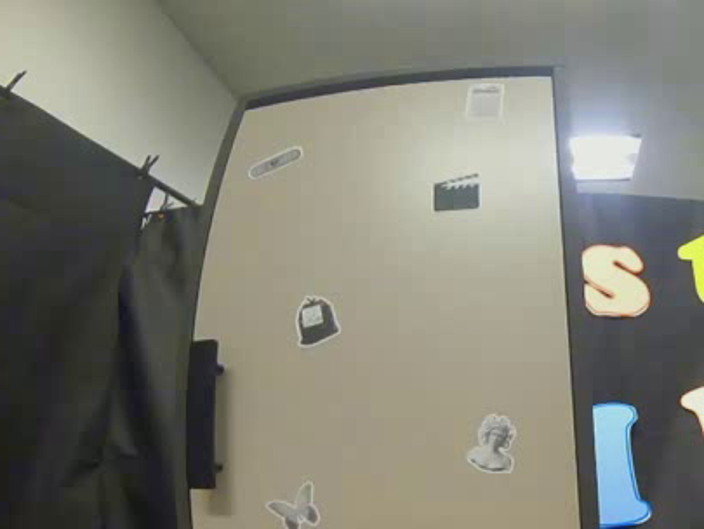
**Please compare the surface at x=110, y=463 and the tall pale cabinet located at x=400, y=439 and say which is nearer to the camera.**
The tall pale cabinet located at x=400, y=439

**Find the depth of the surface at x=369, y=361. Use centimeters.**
About 48.4 centimeters

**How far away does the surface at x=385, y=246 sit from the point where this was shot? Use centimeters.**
About 53.0 centimeters

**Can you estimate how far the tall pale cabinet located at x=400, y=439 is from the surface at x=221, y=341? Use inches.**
About 8.5 inches

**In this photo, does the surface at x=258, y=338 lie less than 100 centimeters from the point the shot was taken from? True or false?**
True

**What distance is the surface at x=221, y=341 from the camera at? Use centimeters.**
About 54.5 centimeters

